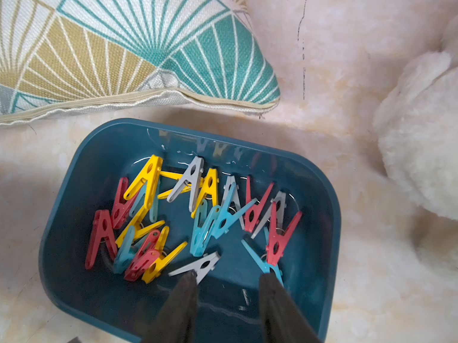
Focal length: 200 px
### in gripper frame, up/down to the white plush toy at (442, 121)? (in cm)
up: 5.8 cm

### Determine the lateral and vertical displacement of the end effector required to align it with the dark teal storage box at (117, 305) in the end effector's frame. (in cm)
left: 9.8 cm, down: 8.9 cm

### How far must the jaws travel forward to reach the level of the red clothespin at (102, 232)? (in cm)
10.8 cm

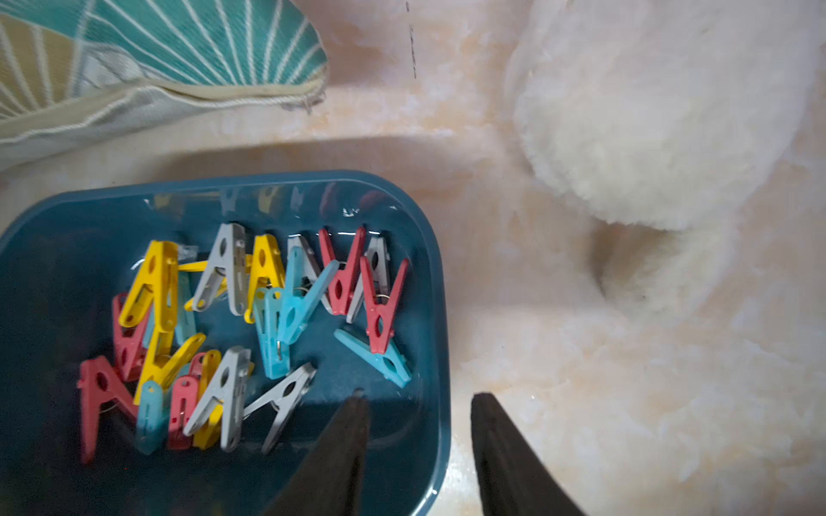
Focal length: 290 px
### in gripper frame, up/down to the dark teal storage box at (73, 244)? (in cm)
up: 1.2 cm

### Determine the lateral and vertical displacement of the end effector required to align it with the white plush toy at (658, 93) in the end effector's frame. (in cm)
right: 9.0 cm, up: 9.0 cm

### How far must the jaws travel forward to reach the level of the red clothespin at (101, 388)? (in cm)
6.7 cm

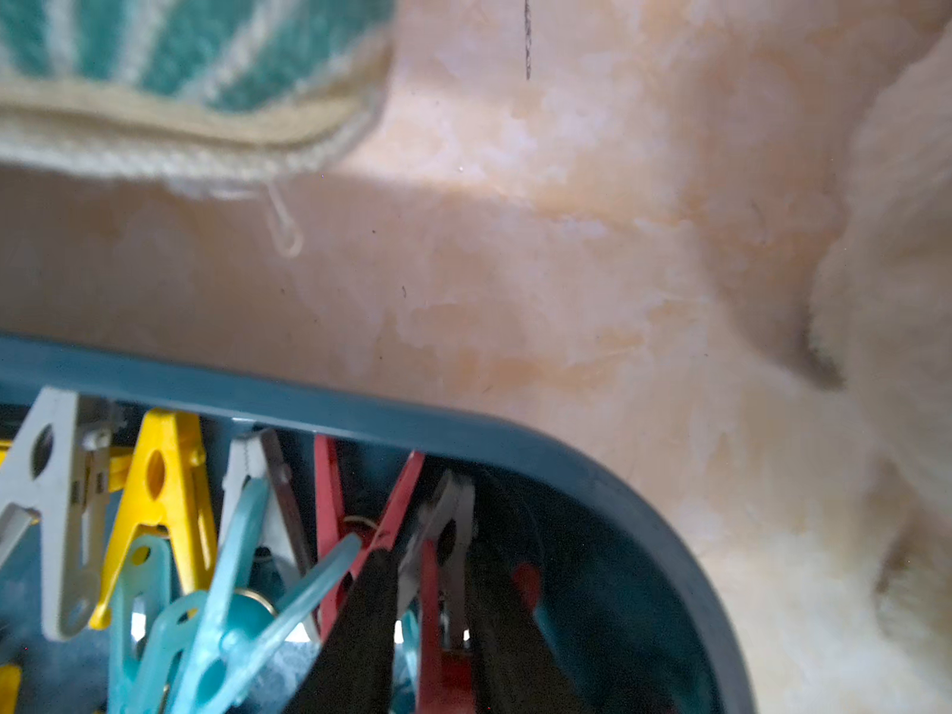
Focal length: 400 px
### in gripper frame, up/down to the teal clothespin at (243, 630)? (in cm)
down: 1.0 cm

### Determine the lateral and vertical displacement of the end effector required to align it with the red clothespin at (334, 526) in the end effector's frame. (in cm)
left: 2.5 cm, up: 0.2 cm

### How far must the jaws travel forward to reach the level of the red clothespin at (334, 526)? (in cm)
1.2 cm

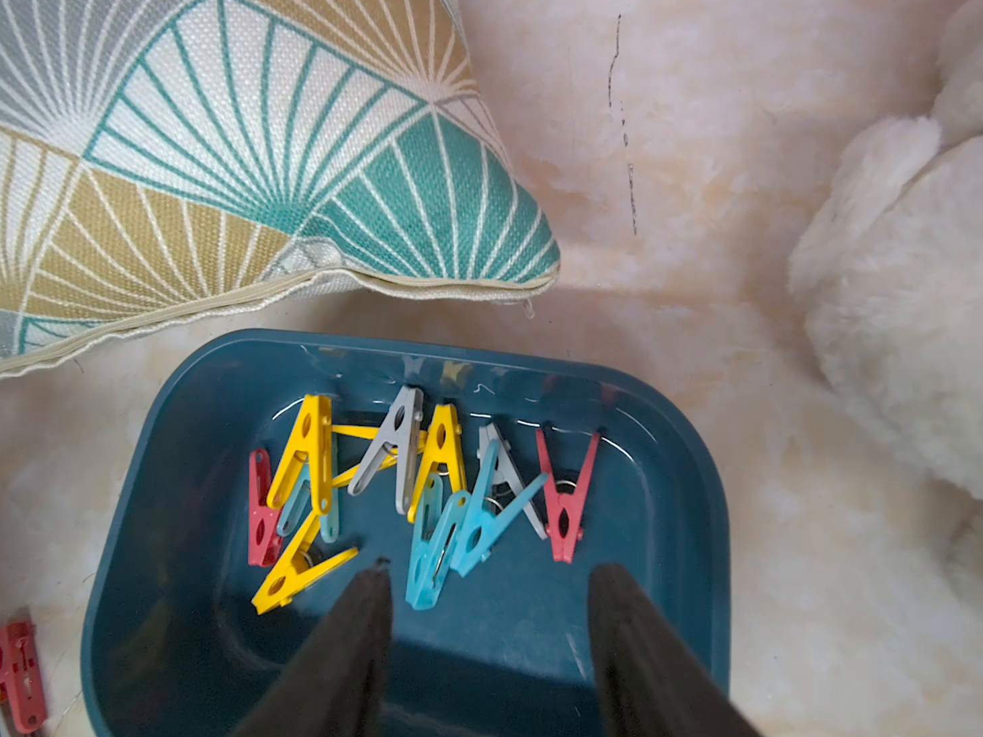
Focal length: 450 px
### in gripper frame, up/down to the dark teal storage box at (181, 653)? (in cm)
down: 12.9 cm

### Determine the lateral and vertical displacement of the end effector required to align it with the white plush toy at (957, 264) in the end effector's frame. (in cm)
right: 13.5 cm, up: 5.0 cm

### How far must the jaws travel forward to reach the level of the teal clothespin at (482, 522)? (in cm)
8.8 cm

